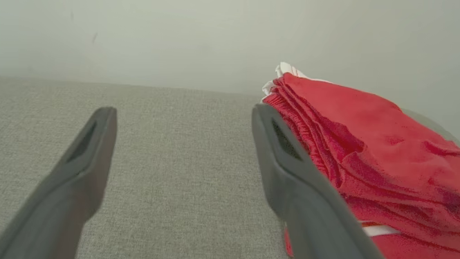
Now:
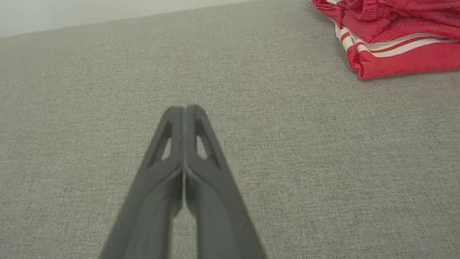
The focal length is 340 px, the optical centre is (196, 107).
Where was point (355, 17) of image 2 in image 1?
hidden
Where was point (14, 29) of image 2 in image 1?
out of view
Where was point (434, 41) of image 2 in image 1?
[383, 230]
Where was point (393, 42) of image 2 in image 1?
hidden
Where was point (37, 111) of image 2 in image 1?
out of view
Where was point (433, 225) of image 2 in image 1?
out of view
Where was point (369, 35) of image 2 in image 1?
hidden
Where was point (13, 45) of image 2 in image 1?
out of view
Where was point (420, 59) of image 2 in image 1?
hidden
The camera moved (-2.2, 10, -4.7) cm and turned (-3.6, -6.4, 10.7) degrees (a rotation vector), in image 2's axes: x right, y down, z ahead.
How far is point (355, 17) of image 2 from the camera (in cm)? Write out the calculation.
Match in image 1: hidden, so can't triangulate
Depth ~ 31.1 cm
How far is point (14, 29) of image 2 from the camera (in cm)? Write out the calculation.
Match in image 1: out of view, so can't triangulate
Depth ~ 65.3 cm
